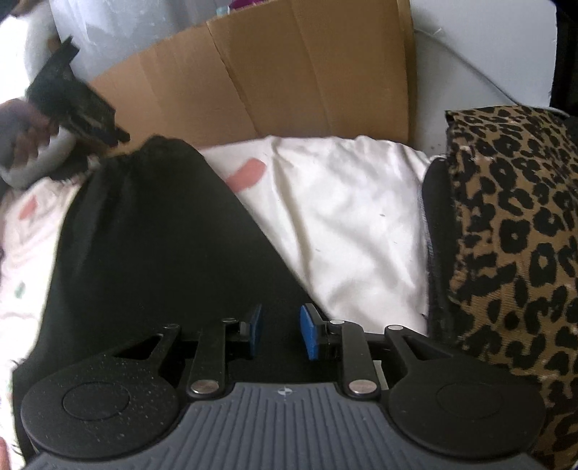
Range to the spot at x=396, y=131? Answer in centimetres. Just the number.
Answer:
29.8
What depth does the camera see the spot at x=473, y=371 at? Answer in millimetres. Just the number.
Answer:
56
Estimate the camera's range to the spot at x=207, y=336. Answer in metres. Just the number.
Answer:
0.082
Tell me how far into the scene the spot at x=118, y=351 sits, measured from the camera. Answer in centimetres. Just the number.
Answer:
6.5
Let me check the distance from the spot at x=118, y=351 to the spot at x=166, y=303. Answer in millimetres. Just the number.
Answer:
160
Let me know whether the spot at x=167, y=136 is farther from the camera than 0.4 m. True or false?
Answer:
True
